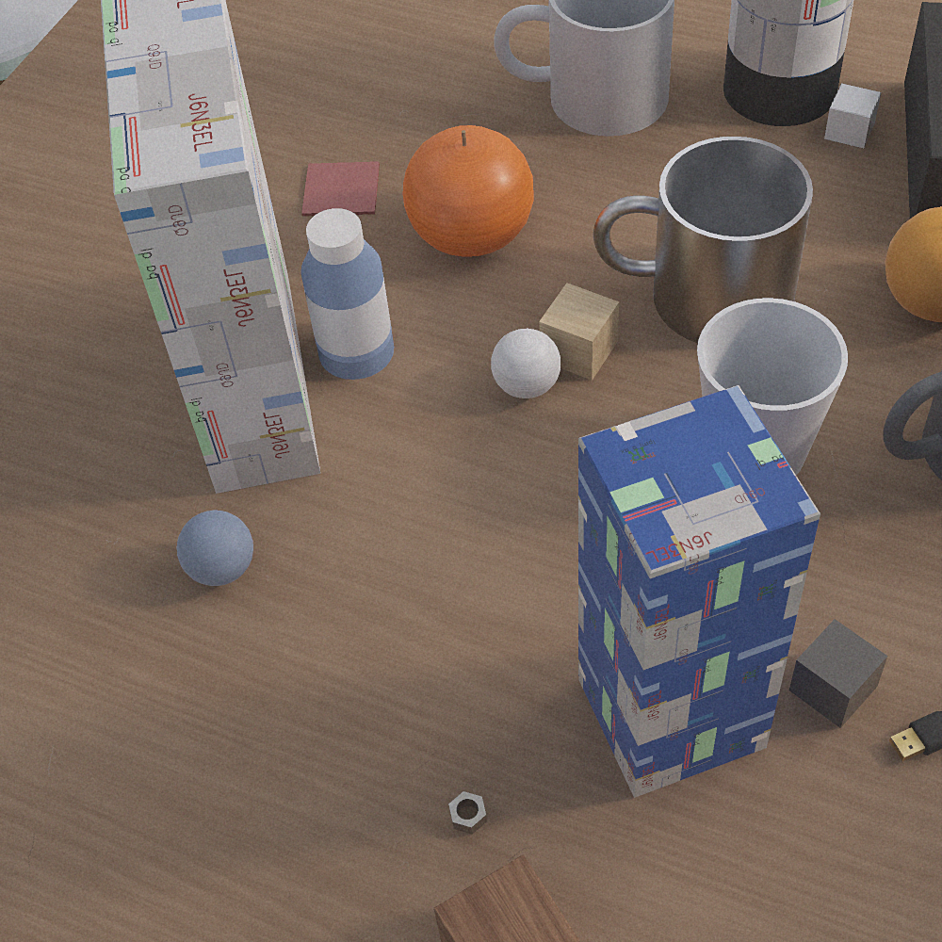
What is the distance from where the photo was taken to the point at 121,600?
0.78 metres

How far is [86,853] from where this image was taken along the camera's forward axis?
2.281ft

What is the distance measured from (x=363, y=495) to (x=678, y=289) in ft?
0.71

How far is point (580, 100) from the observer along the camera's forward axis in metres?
0.96

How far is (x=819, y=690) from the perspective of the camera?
0.70 m

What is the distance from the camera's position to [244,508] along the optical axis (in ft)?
2.66

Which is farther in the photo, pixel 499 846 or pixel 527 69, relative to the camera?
pixel 527 69

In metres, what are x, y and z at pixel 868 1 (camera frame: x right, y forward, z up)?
(0.283, 1.043, 0.334)

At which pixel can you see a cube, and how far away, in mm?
(852, 115), 936 mm

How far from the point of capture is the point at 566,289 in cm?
84.8

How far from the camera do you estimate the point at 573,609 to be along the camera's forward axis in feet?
2.49

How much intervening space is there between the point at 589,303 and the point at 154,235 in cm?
27.7

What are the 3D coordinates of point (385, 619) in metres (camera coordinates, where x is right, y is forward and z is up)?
(-0.044, 0.763, -0.077)

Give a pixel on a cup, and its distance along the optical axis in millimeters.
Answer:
(776, 366), 796 millimeters

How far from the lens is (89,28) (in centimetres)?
107.9

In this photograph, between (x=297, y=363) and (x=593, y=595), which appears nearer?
(x=593, y=595)

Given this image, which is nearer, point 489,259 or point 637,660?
point 637,660

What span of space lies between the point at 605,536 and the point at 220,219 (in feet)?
0.75

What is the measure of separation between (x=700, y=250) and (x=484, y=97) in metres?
0.27
